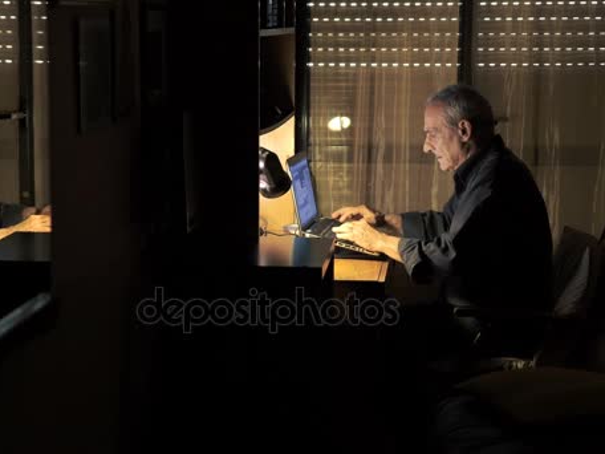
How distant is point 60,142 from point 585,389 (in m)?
1.55

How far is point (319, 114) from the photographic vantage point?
5876 mm

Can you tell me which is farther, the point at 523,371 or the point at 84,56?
the point at 523,371

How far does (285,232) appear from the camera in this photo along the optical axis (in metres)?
4.65

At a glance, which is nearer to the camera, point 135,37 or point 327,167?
point 135,37

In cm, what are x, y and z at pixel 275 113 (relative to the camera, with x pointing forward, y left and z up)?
(451, 11, 45)

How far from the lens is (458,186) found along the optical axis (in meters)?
4.43

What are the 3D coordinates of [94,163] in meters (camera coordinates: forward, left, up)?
(2.59, 0.47, 0.14)

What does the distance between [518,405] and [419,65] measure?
3.09 m

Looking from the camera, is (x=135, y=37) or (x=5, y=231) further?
(x=135, y=37)

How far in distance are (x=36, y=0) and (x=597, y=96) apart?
13.9 ft

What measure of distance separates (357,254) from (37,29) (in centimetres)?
258

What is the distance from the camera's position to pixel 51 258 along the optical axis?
221 cm

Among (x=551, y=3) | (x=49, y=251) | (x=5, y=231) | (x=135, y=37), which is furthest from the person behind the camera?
(x=551, y=3)

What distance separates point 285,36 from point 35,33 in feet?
8.66

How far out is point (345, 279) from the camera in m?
4.04

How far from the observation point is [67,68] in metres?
2.26

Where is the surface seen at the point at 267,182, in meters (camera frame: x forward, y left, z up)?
(4.39, 0.14, 0.17)

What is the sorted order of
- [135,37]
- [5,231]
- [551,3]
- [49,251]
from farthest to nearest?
[551,3], [135,37], [49,251], [5,231]

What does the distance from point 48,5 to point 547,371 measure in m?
1.84

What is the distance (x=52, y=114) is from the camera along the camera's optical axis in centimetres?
218

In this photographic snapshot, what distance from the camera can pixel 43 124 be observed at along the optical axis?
7.00 feet

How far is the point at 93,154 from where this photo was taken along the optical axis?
8.43 ft
